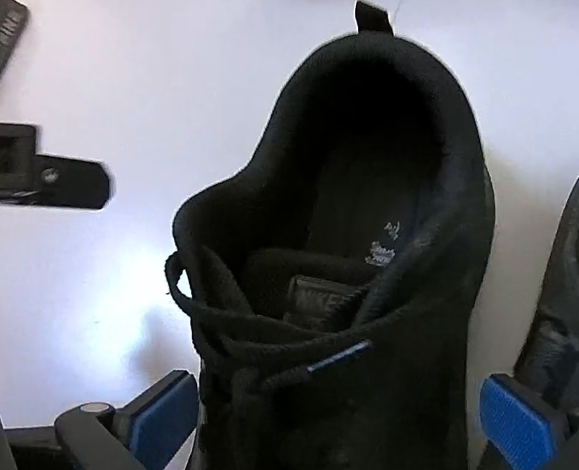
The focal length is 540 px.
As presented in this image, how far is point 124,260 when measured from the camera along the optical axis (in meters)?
0.346

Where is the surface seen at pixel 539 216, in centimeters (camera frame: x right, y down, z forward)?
(14.0, -1.1, 27.7)

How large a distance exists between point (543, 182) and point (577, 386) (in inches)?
5.81

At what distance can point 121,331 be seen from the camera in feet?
1.064

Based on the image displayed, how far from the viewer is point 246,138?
0.358 meters

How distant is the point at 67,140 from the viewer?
41.7 cm

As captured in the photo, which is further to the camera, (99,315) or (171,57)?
(171,57)

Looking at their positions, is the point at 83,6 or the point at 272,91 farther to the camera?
the point at 83,6

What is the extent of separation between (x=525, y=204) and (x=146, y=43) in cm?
34.1

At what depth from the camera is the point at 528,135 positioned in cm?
30.0

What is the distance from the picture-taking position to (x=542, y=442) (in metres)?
0.091

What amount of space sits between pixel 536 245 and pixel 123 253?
0.848 feet

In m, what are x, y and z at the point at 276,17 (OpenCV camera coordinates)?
(-0.013, -0.174, 0.406)

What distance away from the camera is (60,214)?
38.3 cm

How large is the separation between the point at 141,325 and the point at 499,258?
0.217 m

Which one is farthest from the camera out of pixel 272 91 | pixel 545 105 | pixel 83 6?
pixel 83 6

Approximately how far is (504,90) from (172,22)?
290 mm

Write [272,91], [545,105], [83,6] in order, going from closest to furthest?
[545,105] → [272,91] → [83,6]

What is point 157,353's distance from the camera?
0.310m

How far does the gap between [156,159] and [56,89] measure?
0.554ft

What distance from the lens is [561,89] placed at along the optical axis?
1.009 feet

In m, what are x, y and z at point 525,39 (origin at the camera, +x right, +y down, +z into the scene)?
(0.163, -0.140, 0.332)
